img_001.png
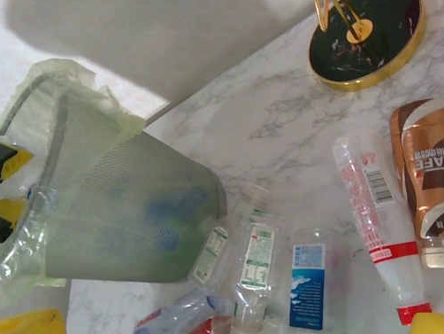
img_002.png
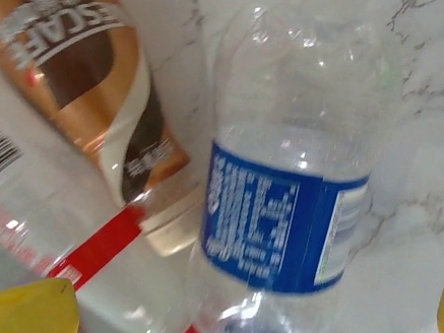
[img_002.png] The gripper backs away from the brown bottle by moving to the right.
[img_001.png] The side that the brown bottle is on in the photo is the right.
